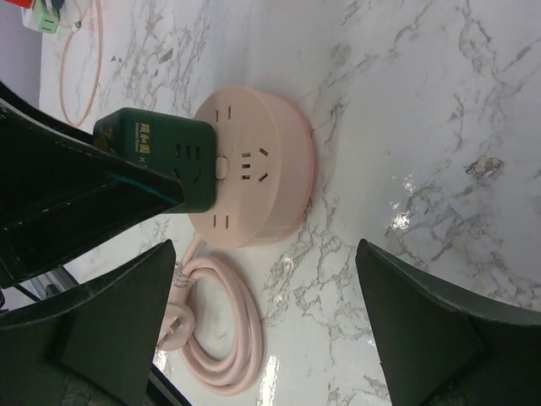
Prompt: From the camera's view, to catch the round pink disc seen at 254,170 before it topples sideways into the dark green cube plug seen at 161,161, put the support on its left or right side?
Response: left

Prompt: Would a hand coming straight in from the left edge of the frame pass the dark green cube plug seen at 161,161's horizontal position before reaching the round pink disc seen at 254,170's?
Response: yes

